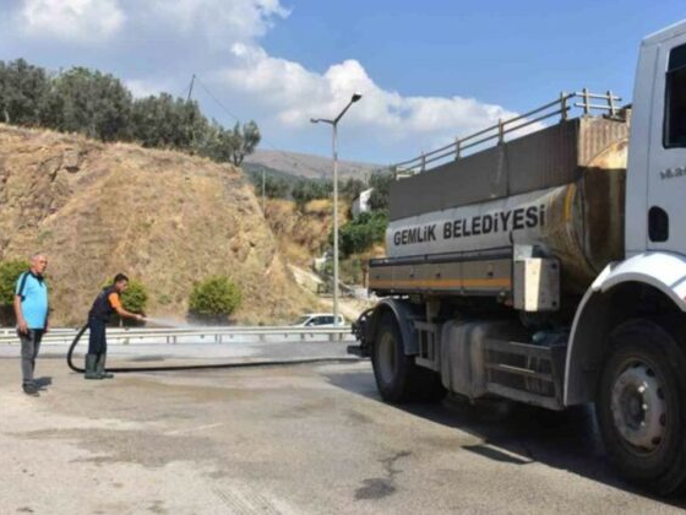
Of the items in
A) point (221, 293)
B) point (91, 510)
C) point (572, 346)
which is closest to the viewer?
point (91, 510)

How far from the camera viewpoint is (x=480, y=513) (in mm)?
5225

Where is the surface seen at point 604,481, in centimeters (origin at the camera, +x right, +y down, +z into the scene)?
(196, 167, 605)

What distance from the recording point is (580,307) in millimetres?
6235

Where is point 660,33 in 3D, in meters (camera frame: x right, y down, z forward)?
(2.31, -1.63, 5.89)

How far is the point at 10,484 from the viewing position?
5795 mm

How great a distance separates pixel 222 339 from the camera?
25180 millimetres

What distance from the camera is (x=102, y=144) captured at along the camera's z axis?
140 feet

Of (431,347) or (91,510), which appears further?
(431,347)

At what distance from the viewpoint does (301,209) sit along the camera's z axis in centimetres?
7896

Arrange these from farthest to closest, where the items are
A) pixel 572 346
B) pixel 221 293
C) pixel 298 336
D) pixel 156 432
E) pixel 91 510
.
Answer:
pixel 221 293 → pixel 298 336 → pixel 156 432 → pixel 572 346 → pixel 91 510

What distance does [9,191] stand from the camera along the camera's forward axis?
1532 inches

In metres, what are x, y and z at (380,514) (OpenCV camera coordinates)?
(0.24, 1.66, 5.22)

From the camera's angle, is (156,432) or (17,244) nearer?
(156,432)

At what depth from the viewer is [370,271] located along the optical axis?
11.3 m

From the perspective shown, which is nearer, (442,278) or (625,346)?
(625,346)

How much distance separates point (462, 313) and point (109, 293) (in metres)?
6.23

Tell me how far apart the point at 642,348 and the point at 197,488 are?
10.8 ft

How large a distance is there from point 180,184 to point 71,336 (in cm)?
2068

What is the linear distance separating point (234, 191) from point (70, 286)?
11.2 metres

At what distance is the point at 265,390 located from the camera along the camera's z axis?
1144cm

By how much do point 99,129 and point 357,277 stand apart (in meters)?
25.9

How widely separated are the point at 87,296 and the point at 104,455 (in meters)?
32.1
